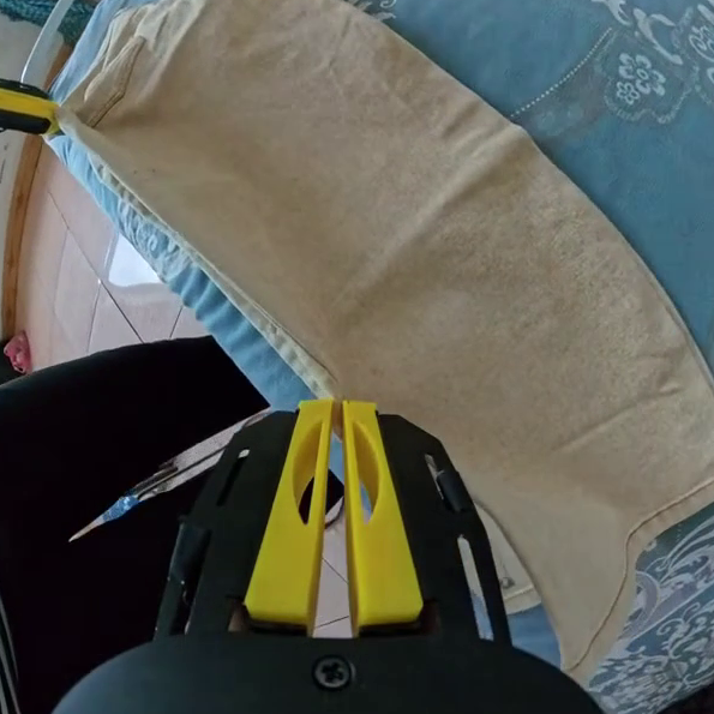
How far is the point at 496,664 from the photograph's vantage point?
0.04 meters

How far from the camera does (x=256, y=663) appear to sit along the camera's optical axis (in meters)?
0.04

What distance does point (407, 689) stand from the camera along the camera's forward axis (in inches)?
1.39

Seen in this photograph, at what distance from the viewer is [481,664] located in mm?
39

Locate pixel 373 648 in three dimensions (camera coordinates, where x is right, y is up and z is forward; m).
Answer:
(0.004, -0.047, 0.042)

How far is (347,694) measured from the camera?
0.03 m

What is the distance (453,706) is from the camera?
0.107 feet

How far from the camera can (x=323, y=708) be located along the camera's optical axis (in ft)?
0.10

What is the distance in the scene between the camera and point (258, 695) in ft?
0.11

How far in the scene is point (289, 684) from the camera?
1.38 inches
